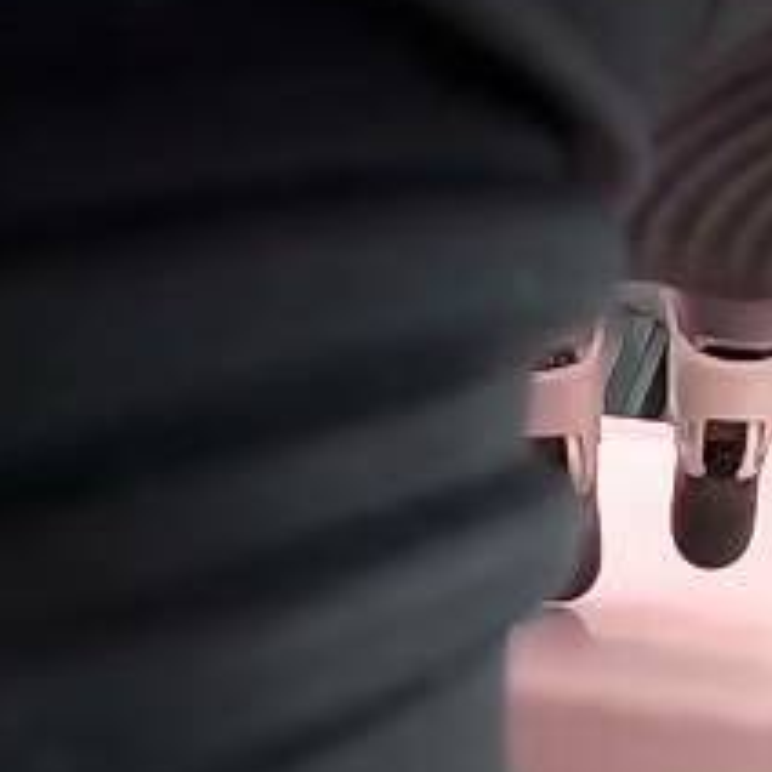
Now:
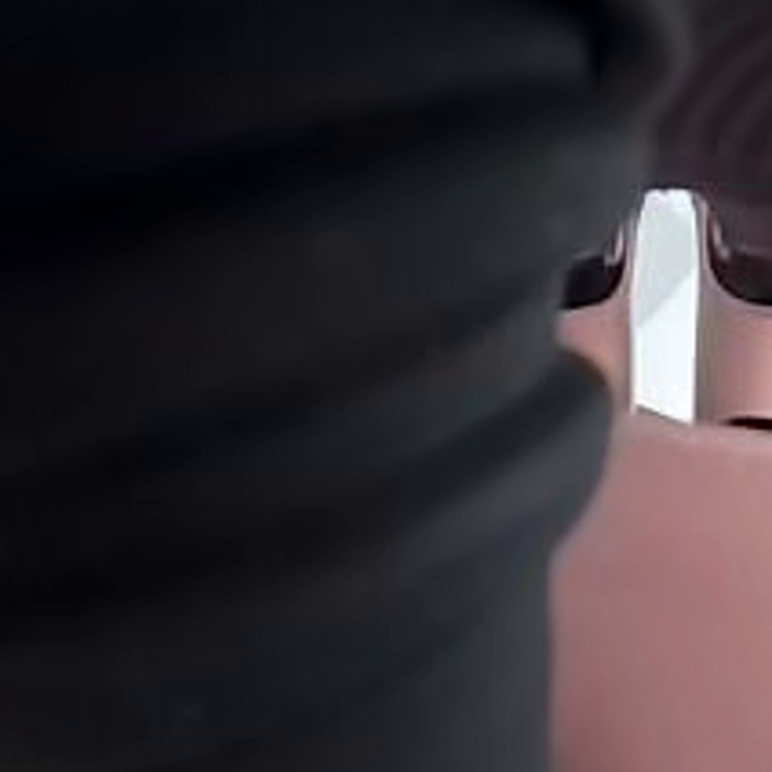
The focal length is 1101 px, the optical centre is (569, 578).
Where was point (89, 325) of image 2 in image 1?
on the gripper
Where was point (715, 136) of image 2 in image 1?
on the gripper
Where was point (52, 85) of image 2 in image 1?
on the gripper
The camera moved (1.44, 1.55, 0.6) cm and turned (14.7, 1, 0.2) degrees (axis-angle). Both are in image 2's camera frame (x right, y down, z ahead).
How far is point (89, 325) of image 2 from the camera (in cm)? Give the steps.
In image 1: it moves with the camera, so can't triangulate
Depth by eye ≈ 4.7 cm
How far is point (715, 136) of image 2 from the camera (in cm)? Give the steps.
In image 1: it moves with the camera, so can't triangulate
Depth by eye ≈ 8.4 cm
